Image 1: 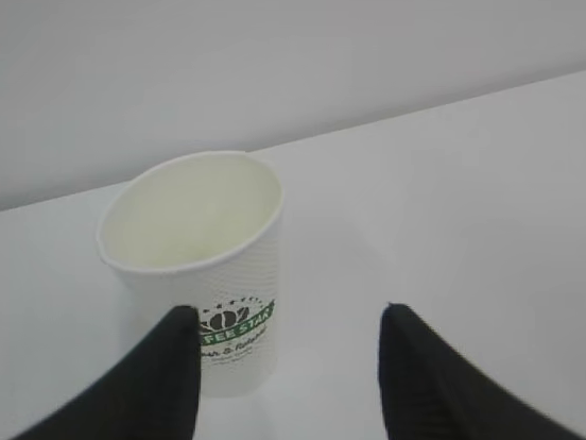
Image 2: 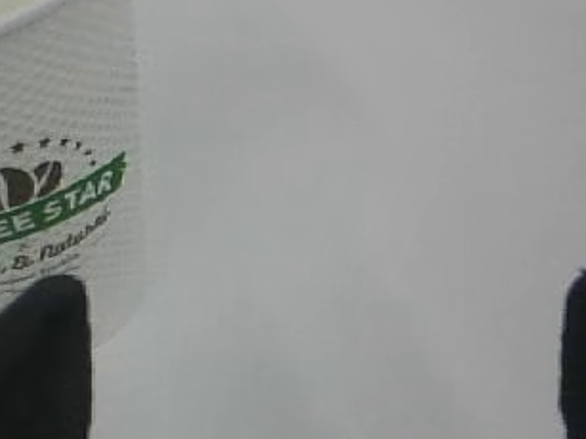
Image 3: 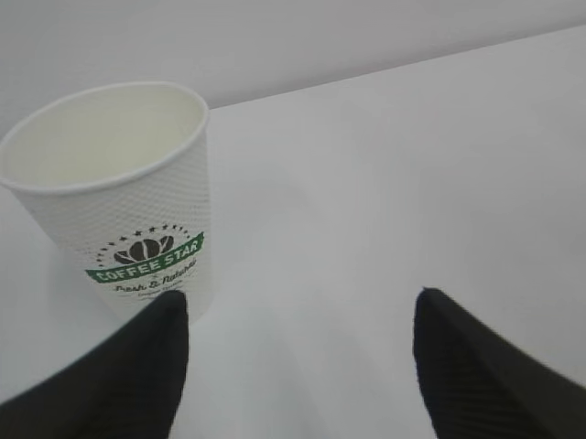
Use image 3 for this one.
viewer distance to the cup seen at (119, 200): 8 in
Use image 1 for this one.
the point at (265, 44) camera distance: 20 in
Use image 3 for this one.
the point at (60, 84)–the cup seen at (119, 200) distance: 13 in
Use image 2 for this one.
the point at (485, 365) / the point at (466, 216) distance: 2 in
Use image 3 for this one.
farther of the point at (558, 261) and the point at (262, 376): The point at (558, 261)
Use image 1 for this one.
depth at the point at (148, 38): 18 in
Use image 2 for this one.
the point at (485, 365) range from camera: 11 in
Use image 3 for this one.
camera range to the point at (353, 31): 22 in
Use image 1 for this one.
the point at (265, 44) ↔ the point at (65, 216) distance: 10 in
